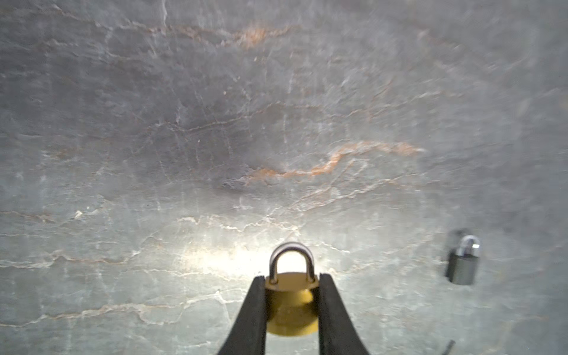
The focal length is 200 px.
Suppose something hits the brass padlock at 293,289 on the side next to the small black padlock at 464,259. Does the brass padlock at 293,289 move right or left in the image? Answer: Left.
If the robot grabbed the small black padlock at 464,259 when it meant to grab the brass padlock at 293,289, did it err to the left or right? Answer: Right.
Would `dist(the brass padlock at 293,289) > dist(the small black padlock at 464,259)` evaluate to true, with dist measured from the camera? Answer: No.
